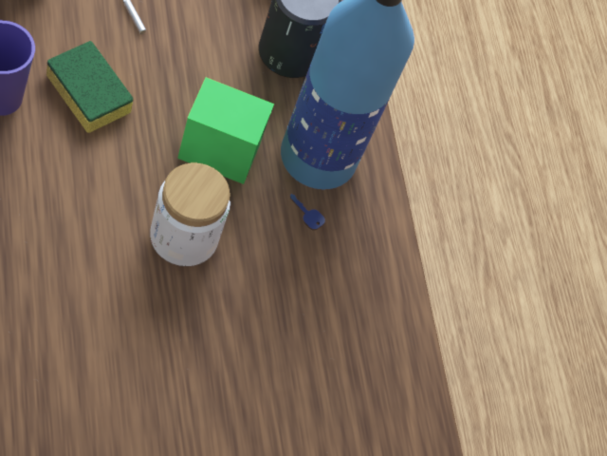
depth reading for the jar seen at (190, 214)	1.4 metres.
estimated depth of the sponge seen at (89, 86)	1.5 metres.
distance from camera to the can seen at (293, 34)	1.5 metres.
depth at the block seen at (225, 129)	1.4 metres.
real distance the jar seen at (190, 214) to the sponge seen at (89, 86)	0.2 metres.
